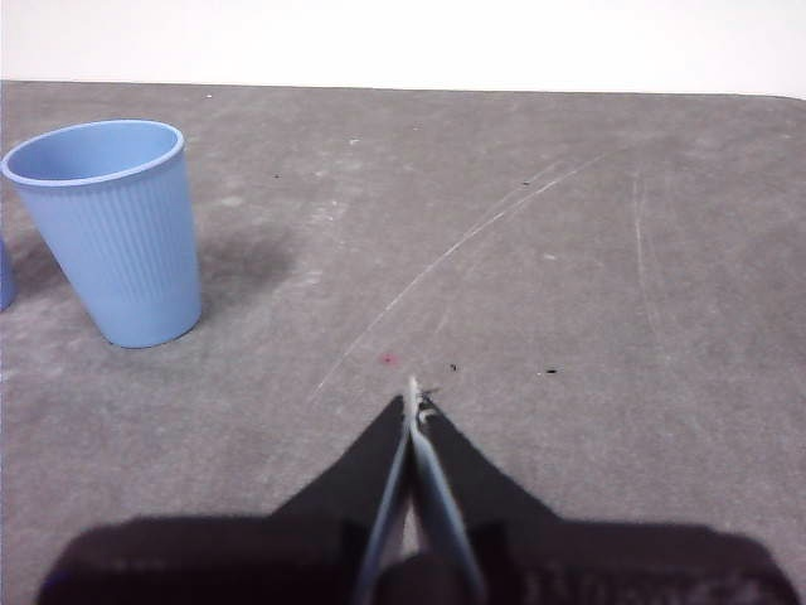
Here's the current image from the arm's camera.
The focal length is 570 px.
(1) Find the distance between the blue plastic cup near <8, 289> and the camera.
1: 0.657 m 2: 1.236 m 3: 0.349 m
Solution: 3
